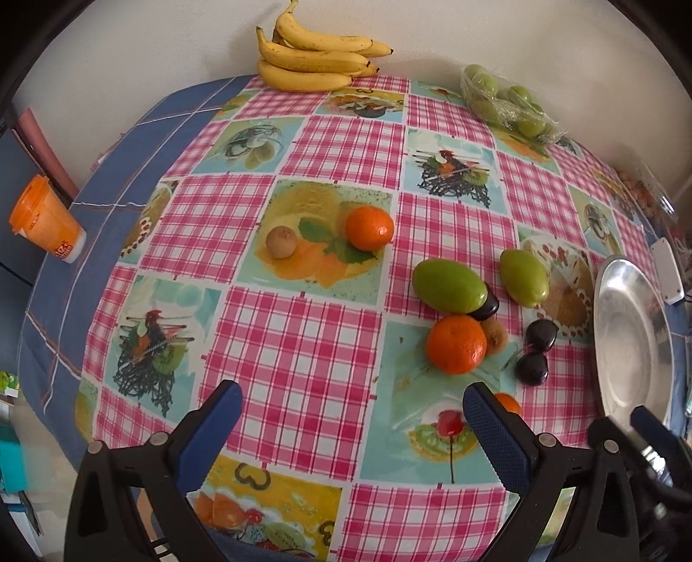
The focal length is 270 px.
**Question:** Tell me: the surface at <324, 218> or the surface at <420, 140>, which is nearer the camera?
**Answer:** surface at <324, 218>

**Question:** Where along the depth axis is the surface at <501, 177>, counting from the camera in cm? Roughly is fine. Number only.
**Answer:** 25

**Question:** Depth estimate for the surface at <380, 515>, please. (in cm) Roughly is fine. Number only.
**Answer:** 14

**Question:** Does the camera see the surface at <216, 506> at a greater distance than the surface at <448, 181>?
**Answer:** Nope

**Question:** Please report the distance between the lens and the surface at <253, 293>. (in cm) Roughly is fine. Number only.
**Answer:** 20

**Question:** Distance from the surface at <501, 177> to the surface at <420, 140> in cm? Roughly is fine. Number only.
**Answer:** 10

